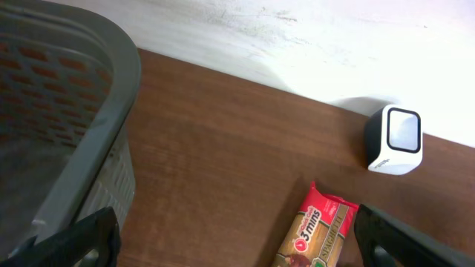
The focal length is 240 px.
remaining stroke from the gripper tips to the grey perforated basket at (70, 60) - 16.4 cm.
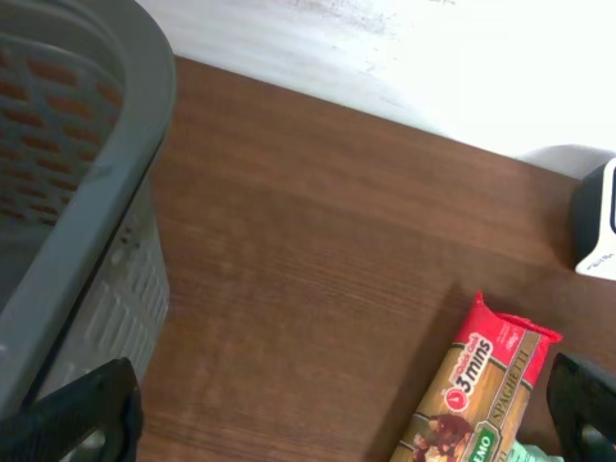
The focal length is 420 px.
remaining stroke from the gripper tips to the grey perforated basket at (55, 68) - 16.4 cm.
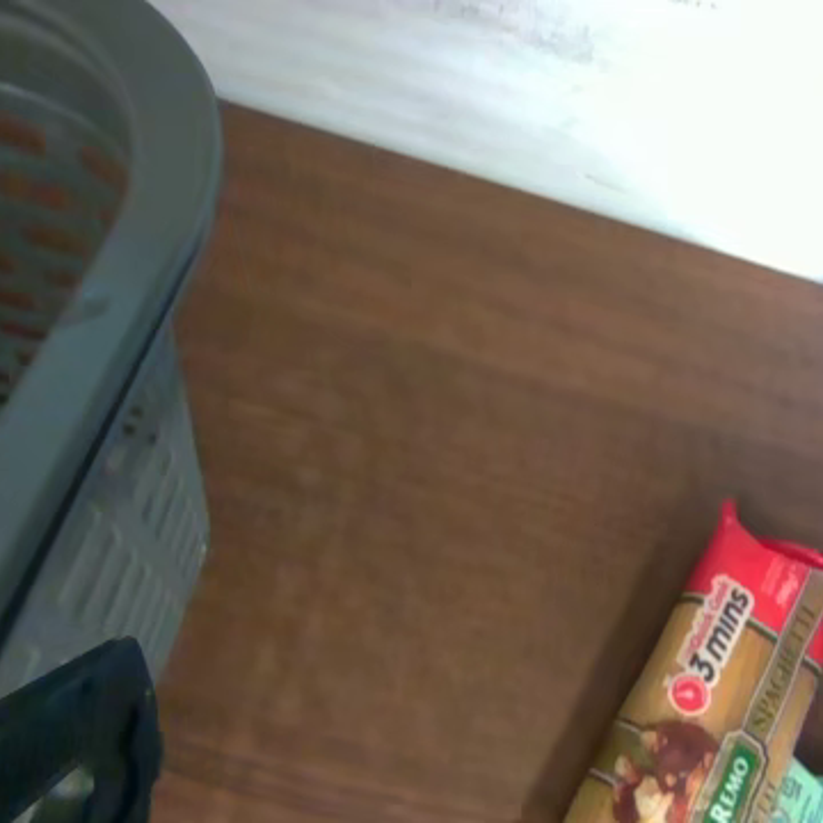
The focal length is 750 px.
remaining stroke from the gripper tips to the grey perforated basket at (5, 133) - 16.6 cm.
